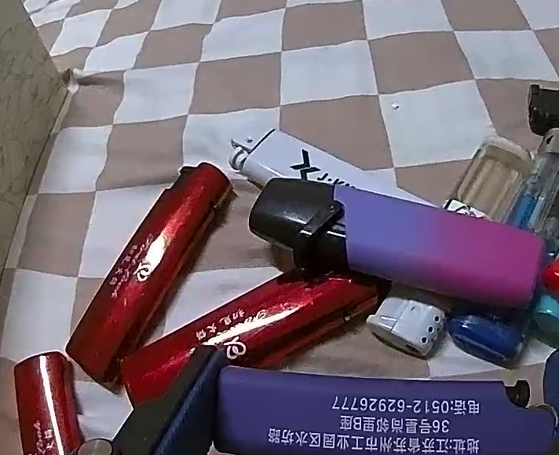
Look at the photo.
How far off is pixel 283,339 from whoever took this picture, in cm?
The camera is 13.3 centimetres from pixel 283,339.
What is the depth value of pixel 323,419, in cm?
Approximately 10.2 centimetres.
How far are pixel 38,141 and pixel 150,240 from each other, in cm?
10.9 centimetres
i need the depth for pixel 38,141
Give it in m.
Close to 0.219 metres.
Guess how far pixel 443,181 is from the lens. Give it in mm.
Estimated at 156 millimetres.
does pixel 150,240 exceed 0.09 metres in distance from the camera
Yes.
